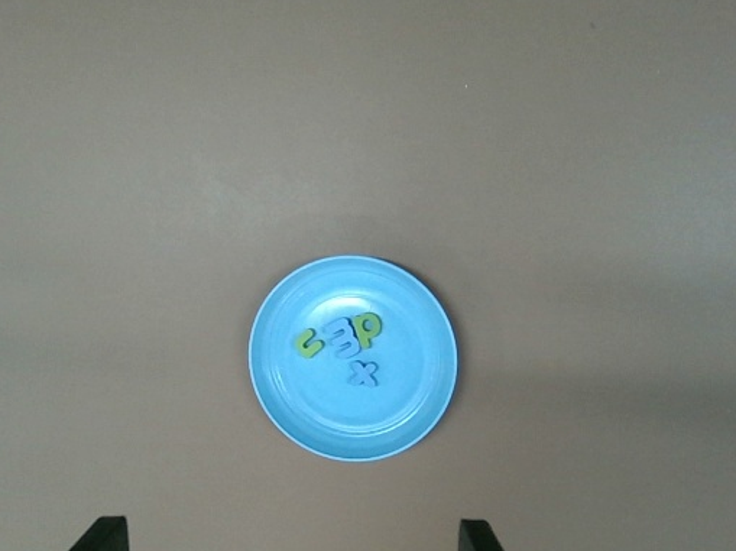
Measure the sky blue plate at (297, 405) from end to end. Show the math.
Actual span ≈ 20.2 cm
Opposite edges: (249, 358), (459, 358)
Apparent span = 459 - 249 = 210 px
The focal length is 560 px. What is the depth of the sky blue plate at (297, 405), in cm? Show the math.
Depth = focal length · actual span / apparent span = 560 · 20.2 / 210 = 53.9 cm
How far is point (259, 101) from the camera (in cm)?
53.3
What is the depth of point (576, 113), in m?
0.48
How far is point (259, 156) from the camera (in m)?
0.54
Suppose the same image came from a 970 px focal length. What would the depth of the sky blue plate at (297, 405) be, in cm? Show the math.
Depth = focal length · actual span / apparent span = 970 · 20.2 / 210 = 93.3 cm
